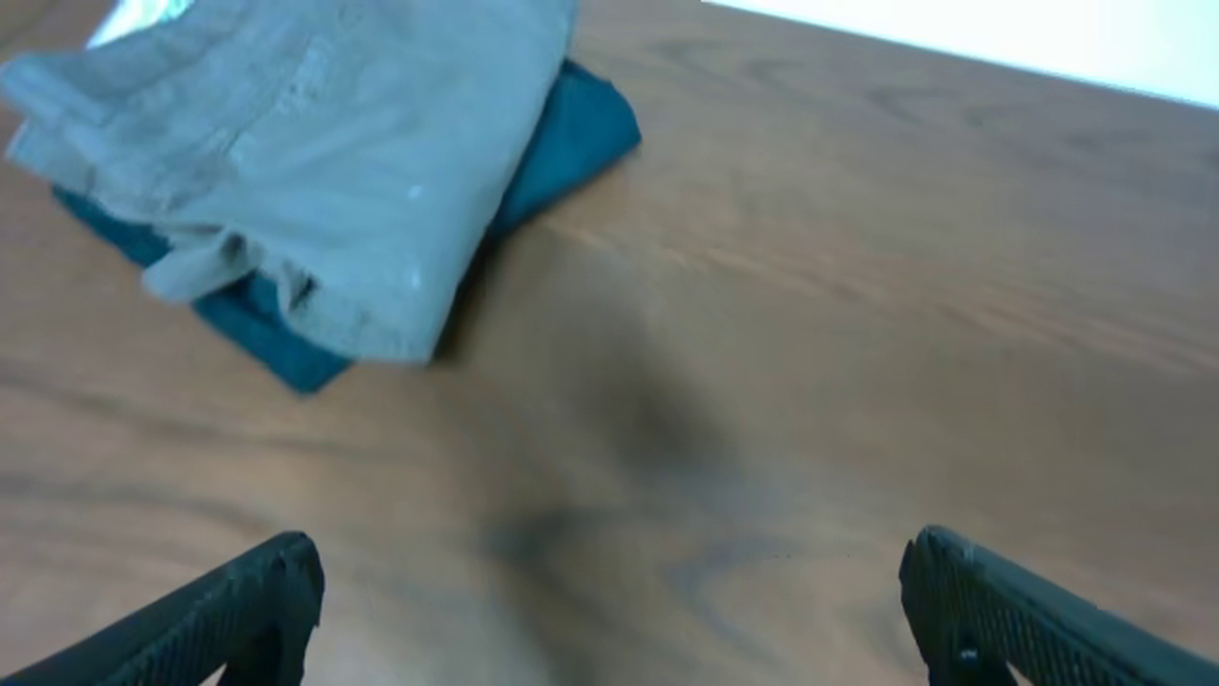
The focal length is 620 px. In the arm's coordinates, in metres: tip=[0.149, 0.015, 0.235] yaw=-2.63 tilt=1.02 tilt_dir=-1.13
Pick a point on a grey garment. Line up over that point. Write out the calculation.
Grey garment: at (248, 124)
Where the gripper would land: (551, 674)
Error right in the image ≈ -0.194 m
Error up in the image ≈ 0.271 m
Image right, in the arm's axes = (cos(yaw), sin(yaw)) = (cos(-2.63), sin(-2.63)) = (-0.872, -0.490)
Image up, in the arm's axes = (-sin(yaw), cos(yaw)) = (0.490, -0.872)
Move = error right * image right + error up * image up = -0.194 * (-0.872, -0.490) + 0.271 * (0.490, -0.872) = (0.302, -0.141) m
New position = tip + move = (0.149, 0.015) + (0.302, -0.141) = (0.451, -0.126) m
Length of the move = sqrt(0.302^2 + (-0.141)^2) = 0.333 m
Lined up before the move (within 0.02 m)? 0.333 >= 0.02, so no
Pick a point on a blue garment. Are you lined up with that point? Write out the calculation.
Blue garment: at (585, 136)
Where the gripper would land: (551, 674)
Error right in the image ≈ 0.002 m
Error up in the image ≈ 0.330 m
Image right, in the arm's axes = (cos(yaw), sin(yaw)) = (cos(-2.63), sin(-2.63)) = (-0.872, -0.490)
Image up, in the arm's axes = (-sin(yaw), cos(yaw)) = (0.490, -0.872)
Move = error right * image right + error up * image up = 0.002 * (-0.872, -0.490) + 0.330 * (0.490, -0.872) = (0.160, -0.289) m
New position = tip + move = (0.149, 0.015) + (0.160, -0.289) = (0.309, -0.274) m
Length of the move = sqrt(0.160^2 + (-0.289)^2) = 0.330 m
Lined up (within 0.02 m)? 0.330 >= 0.02, so no
